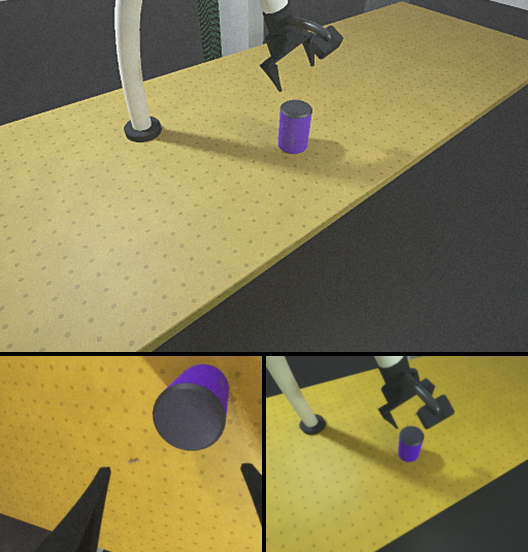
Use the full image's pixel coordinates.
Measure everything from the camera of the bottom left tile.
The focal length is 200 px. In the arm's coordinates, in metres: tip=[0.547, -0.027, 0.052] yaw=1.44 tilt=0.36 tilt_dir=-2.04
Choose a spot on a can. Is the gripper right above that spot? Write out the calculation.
Can: at (193, 408)
Where the gripper would land: (195, 421)
Error right in the picture ≈ -0.003 m
Error up in the picture ≈ 0.013 m
Picture right, in the arm's axes = (cos(yaw), sin(yaw)) = (cos(1.44), sin(1.44)) = (0.130, 0.991)
Picture up, in the arm's axes = (-sin(yaw), cos(yaw)) = (-0.991, 0.130)
Move = error right × picture right + error up × picture up = -0.003 × (0.130, 0.991) + 0.013 × (-0.991, 0.130) = (-0.013, -0.001) m
Target = tip + move = (0.547, -0.027) + (-0.013, -0.001) = (0.534, -0.028) m
Distance to move = √((-0.013)² + (-0.001)²) = 0.013 m
Lined up (within 0.02 m)? 0.013 < 0.02, so yes
